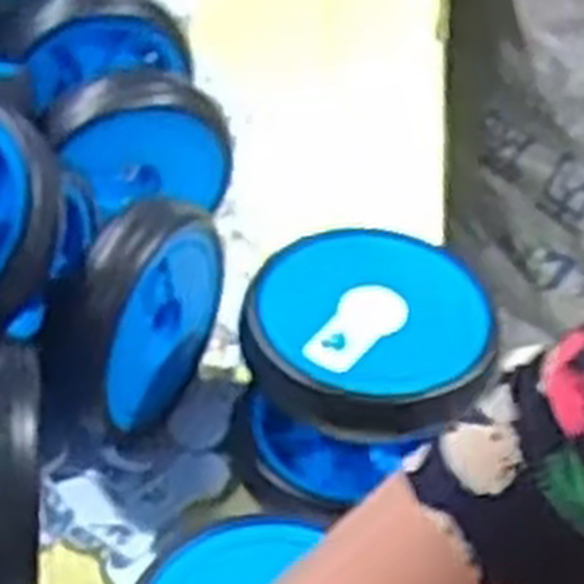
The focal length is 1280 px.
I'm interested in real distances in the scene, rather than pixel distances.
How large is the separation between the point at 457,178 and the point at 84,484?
2.825 ft

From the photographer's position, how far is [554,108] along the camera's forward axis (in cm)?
134.3

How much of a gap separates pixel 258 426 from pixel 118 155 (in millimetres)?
187

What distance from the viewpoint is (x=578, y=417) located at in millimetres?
370

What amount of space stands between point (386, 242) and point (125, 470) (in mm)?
188

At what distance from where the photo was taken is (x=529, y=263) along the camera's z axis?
1469 mm

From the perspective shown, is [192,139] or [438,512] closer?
[438,512]

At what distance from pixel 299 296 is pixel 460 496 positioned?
0.937 ft

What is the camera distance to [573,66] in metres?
1.299

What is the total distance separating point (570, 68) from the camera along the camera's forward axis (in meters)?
1.302

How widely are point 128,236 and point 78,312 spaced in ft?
0.152

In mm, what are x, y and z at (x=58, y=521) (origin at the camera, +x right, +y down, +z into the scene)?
(-125, 123, 671)

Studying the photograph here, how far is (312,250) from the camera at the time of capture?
2.270ft

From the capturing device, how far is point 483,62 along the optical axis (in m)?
1.380

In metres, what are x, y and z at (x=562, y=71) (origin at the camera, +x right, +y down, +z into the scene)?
(0.263, -0.212, 1.309)

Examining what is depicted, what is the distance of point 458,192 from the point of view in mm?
1472

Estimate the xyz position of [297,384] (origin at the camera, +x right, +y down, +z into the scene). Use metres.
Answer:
(0.003, 0.046, 0.635)

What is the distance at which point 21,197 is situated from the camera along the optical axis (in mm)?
635

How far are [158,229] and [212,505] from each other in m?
0.157
